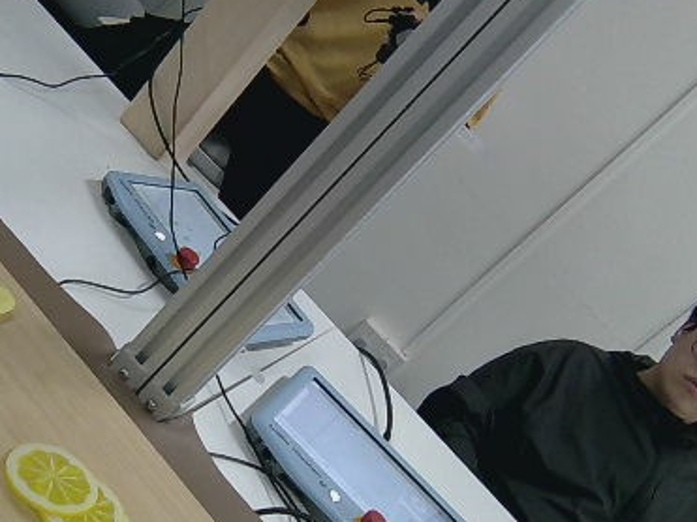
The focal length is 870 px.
When you look at this picture and think about how far things are from the camera, which would you say is nearer, pixel <327, 40> or pixel <440, 237>? Answer: pixel <327, 40>
If you measured from the camera, would pixel <620, 402> or pixel <588, 258> be closer? Answer: pixel <620, 402>
Need depth of pixel <684, 107> from the camera. In feet, please. Answer: about 7.6 feet
what depth is pixel <314, 107> at
In feet, please. Answer: about 5.5 feet
What's the depth of pixel <124, 89> in this frame (feet)? Answer: about 5.1 feet
